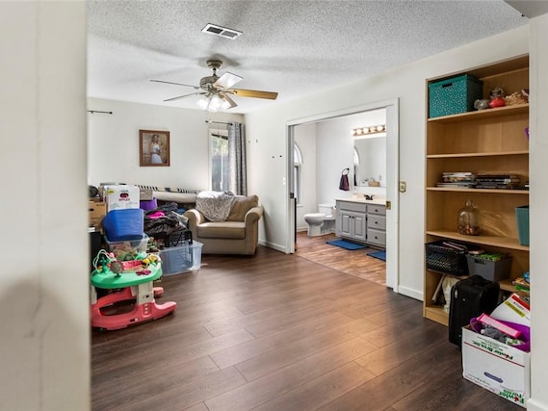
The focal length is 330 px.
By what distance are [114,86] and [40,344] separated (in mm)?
4277

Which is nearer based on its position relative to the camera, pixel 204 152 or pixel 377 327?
pixel 377 327

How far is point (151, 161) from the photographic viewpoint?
5270mm

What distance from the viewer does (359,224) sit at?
5.62 meters

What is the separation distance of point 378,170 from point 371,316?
3.65 metres

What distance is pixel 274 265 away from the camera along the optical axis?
4500 millimetres

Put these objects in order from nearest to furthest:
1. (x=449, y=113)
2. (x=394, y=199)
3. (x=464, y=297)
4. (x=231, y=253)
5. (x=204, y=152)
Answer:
(x=464, y=297)
(x=449, y=113)
(x=394, y=199)
(x=231, y=253)
(x=204, y=152)

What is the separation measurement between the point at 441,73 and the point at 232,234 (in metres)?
3.16

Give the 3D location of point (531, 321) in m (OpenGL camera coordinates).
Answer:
(1.28, -0.58, -1.73)

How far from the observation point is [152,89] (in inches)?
169

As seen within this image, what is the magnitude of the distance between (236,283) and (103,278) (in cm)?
149

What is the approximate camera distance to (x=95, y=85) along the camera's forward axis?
3984mm

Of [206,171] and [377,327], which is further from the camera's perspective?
[206,171]

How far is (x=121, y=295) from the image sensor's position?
3.07m

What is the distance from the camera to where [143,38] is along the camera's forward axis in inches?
102

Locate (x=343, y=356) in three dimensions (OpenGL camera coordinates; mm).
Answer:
(460, -1008, -2252)

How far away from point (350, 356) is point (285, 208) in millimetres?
3025

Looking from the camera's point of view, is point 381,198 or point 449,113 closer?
point 449,113

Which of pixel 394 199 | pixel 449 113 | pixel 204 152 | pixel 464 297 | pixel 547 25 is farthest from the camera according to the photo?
pixel 204 152

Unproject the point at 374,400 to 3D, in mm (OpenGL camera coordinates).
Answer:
(536, -1050, -1822)

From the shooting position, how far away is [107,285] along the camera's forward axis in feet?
8.39

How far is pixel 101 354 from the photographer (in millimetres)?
2235

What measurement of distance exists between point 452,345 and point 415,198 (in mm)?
1375
